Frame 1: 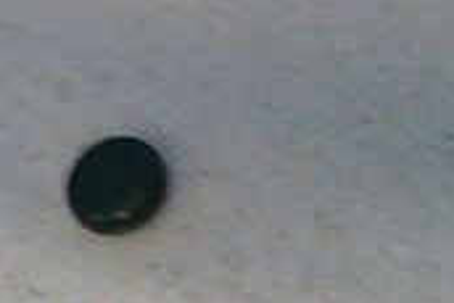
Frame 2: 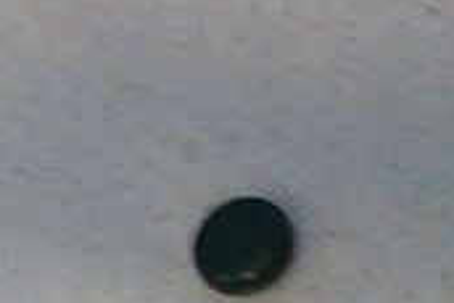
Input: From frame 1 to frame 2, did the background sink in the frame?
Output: yes
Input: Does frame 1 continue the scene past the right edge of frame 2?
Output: yes
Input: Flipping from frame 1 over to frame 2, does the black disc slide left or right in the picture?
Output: right
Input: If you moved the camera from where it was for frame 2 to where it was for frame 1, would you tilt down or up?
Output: down
